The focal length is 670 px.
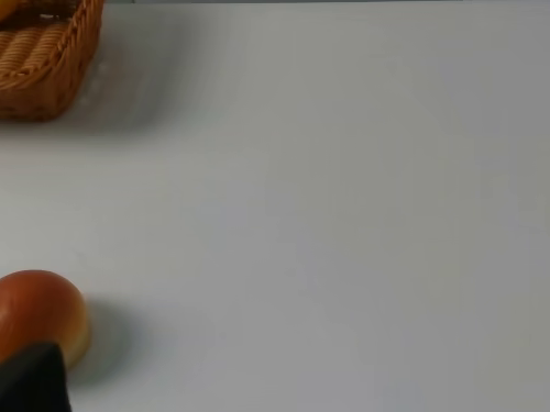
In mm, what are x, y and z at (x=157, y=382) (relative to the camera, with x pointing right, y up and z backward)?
(-69, -105, -406)

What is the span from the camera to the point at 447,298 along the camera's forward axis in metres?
0.435

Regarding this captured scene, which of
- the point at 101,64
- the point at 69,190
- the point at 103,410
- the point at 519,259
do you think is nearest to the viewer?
the point at 103,410

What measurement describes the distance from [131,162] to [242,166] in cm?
8.8

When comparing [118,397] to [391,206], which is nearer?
[118,397]

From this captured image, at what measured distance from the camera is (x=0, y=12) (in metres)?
0.622

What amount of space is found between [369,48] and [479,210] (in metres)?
0.211

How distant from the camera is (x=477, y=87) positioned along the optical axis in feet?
1.884

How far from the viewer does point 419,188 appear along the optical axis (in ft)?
1.640

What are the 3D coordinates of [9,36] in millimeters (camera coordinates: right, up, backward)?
(-247, 158, -636)

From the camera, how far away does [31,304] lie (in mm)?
386

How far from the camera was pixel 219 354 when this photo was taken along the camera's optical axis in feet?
1.366

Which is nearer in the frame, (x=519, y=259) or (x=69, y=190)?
(x=519, y=259)

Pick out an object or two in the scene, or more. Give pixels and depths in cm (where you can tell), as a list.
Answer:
- round orange-red fruit (30, 318): 38.3 cm
- basket (22, 62)

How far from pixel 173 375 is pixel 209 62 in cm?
31.2

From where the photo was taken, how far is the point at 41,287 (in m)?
0.396

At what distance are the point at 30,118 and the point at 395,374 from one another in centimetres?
36.1

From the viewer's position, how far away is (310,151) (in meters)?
0.531
